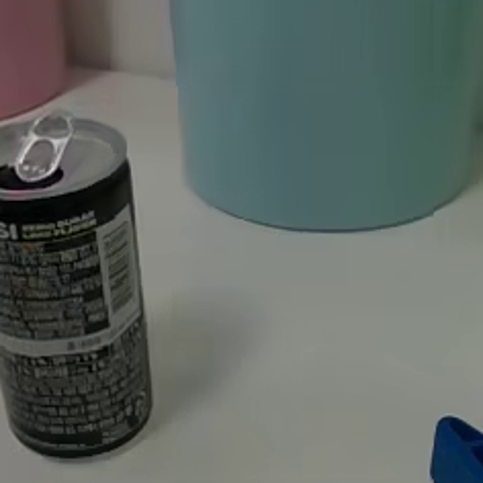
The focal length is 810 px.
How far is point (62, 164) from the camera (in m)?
0.236
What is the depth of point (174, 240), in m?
0.389
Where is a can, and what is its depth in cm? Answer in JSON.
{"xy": [48, 228], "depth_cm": 22.5}
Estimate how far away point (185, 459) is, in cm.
26.8
